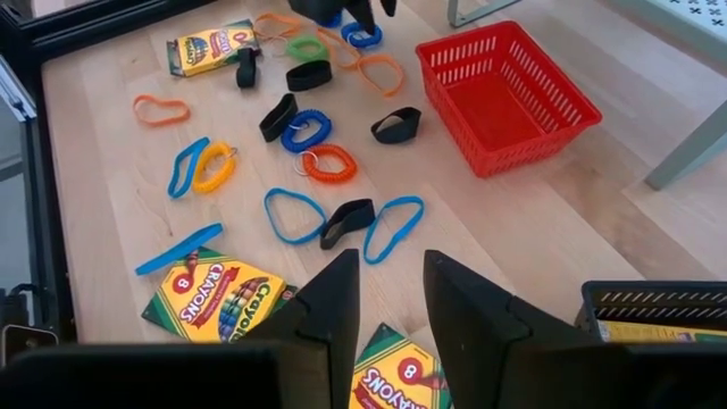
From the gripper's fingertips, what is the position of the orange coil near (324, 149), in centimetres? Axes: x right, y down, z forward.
(-4.9, -7.3, 27.0)
